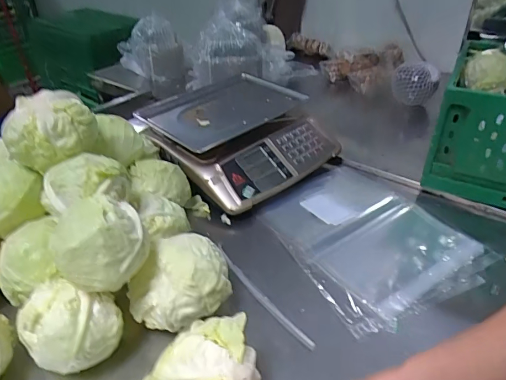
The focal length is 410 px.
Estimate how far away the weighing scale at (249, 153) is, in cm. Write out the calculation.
Endpoints: (186, 175), (305, 94)
Real size ~ 32.7 cm
Size in pixels = sqrt((305 - 186)**2 + (175 - 94)**2) = 144 px
Distance from the camera = focal length * real size / size in pixels = 410 * 32.7 / 144 = 93.1 cm
